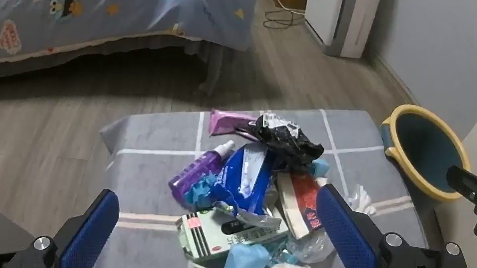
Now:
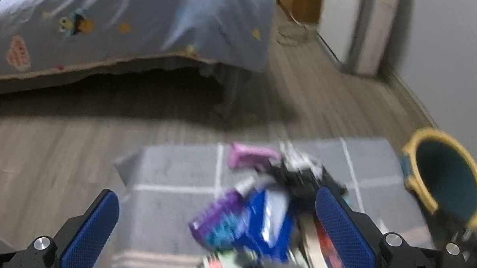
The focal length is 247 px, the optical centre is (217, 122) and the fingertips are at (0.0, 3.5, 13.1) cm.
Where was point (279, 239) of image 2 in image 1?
[254, 192]
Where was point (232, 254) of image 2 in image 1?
[210, 211]
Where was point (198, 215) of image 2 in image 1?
[178, 175]
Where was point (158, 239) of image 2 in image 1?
[139, 200]
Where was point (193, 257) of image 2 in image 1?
[173, 216]
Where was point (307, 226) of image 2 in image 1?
[284, 185]
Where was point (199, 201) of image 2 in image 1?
[179, 163]
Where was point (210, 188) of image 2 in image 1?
[190, 151]
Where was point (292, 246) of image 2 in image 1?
[270, 204]
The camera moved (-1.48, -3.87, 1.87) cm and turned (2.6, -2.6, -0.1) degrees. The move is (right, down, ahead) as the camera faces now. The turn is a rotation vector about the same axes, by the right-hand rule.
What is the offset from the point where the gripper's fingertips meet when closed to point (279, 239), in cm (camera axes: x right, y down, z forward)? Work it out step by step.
Same point in image 1: (254, 192)
Lens distortion: too large to triangulate
Depth: about 25.4 cm
Right of the camera: about 7.0 cm
Down from the camera: about 13.4 cm
From the fingertips = (right, down, depth) - fingertips = (7.0, 13.4, 25.4) - (0.0, 3.5, 13.1) = (7.0, 9.9, 12.3) cm
Between the fingers? no
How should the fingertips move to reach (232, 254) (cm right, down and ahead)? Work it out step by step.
Same point in image 1: (210, 211)
Lens distortion: too large to triangulate
Depth: about 28.9 cm
Right of the camera: about 1.9 cm
Down from the camera: about 17.3 cm
From the fingertips = (right, down, depth) - fingertips = (1.9, 17.3, 28.9) - (0.0, 3.5, 13.1) = (1.9, 13.8, 15.8) cm
Between the fingers? no
